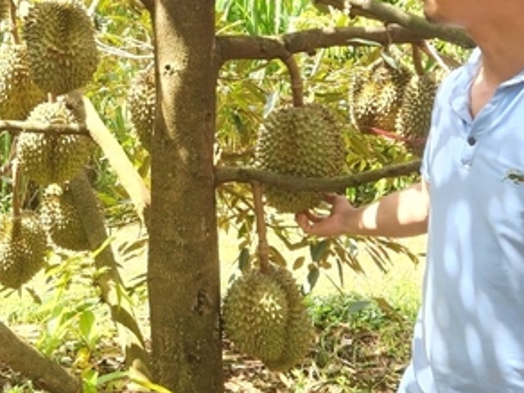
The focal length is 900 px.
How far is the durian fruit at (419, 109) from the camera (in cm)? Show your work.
Opposite edges: (424, 73), (408, 151)
Actual size ~ 15.5 cm
Apparent size = sqrt((424 - 408)**2 + (151 - 73)**2) = 80 px
Depth = focal length * actual size / apparent size = 900 * 15.5 / 80 = 174.4 cm
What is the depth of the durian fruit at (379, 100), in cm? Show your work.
Opposite edges: (381, 57), (381, 131)
Actual size ~ 15.7 cm
Apparent size = 131 - 57 = 74 px
Depth = focal length * actual size / apparent size = 900 * 15.7 / 74 = 190.9 cm
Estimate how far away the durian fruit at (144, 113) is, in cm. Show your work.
Opposite edges: (148, 65), (148, 151)
Actual size ~ 18.3 cm
Apparent size = 151 - 65 = 86 px
Depth = focal length * actual size / apparent size = 900 * 18.3 / 86 = 191.5 cm
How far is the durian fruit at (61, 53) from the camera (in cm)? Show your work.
Opposite edges: (60, 0), (60, 95)
Actual size ~ 19.0 cm
Apparent size = 95 - 0 = 95 px
Depth = focal length * actual size / apparent size = 900 * 19.0 / 95 = 180.0 cm
